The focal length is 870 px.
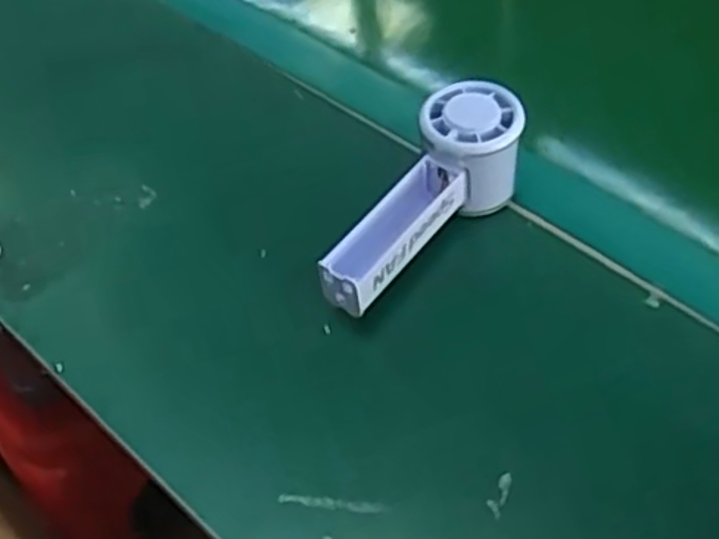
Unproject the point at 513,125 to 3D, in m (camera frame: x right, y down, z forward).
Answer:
(0.085, -0.080, 0.477)

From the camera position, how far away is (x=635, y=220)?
0.665 meters

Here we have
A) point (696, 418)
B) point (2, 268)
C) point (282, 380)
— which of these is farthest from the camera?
point (2, 268)

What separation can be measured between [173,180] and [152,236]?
4.8 centimetres

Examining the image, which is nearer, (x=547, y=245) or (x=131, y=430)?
(x=131, y=430)

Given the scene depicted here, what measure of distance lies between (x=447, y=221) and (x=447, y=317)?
6.0 centimetres

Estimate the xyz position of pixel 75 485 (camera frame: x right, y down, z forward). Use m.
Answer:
(-0.273, 0.208, 0.845)

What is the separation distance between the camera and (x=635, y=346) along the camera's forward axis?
45.1 cm

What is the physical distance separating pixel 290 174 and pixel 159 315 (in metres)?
0.119

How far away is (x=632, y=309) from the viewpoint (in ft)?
1.527

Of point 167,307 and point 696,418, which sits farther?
point 167,307

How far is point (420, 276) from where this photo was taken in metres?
0.489

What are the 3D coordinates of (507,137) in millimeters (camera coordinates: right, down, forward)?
(82, -73, 474)

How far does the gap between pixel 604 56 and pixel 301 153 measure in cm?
109.8

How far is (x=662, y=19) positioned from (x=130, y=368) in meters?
1.205

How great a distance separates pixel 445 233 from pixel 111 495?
503 millimetres

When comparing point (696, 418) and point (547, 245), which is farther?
point (547, 245)

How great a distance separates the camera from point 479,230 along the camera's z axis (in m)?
0.510

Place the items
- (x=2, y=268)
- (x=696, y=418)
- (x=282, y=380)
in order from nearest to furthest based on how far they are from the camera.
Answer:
(x=696, y=418) → (x=282, y=380) → (x=2, y=268)

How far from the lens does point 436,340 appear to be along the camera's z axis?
0.466 metres

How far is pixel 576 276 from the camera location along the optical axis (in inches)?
19.08

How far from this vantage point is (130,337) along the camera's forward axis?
49.3cm

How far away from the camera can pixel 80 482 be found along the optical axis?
2.756ft
